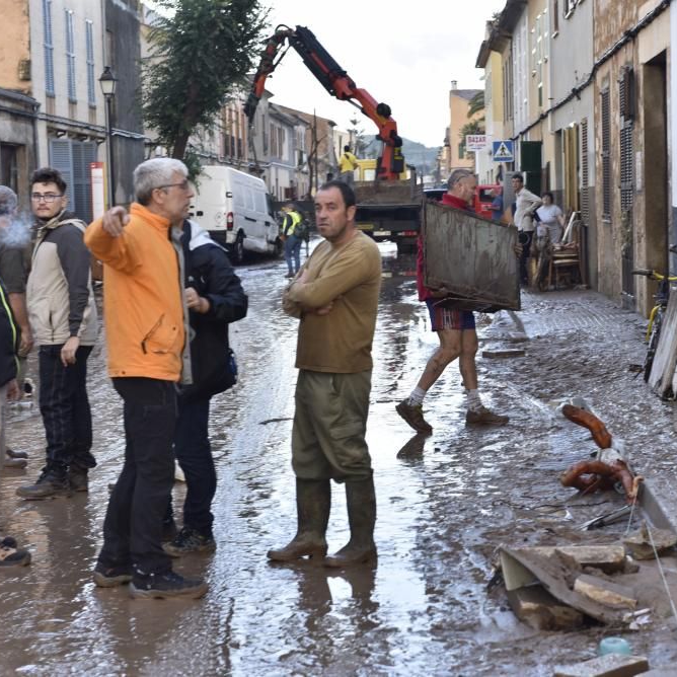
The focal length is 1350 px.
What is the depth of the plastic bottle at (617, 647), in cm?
469.1
